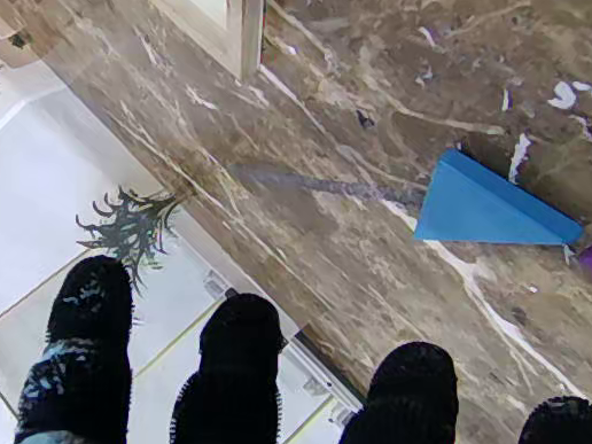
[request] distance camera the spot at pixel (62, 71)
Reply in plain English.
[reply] In camera coordinates, the spot at pixel (62, 71) has a depth of 53.9 centimeters.
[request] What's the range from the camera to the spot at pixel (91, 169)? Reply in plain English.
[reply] The photo places the spot at pixel (91, 169) at a depth of 53.2 centimeters.
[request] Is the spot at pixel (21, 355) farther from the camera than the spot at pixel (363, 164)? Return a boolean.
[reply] True
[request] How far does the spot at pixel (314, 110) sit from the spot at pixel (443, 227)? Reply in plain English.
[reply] distance from the spot at pixel (443, 227) to the spot at pixel (314, 110) is roughly 7.3 centimeters
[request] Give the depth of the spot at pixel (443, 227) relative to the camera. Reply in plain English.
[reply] The camera sees the spot at pixel (443, 227) at a depth of 24.2 centimeters.
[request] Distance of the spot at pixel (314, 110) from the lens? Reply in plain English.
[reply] The spot at pixel (314, 110) has a depth from the camera of 27.3 centimeters.
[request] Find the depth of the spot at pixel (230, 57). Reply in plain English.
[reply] The photo places the spot at pixel (230, 57) at a depth of 27.4 centimeters.
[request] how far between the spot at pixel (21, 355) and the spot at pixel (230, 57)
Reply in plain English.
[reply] As the crow flies, the spot at pixel (21, 355) to the spot at pixel (230, 57) is 31.6 centimeters.
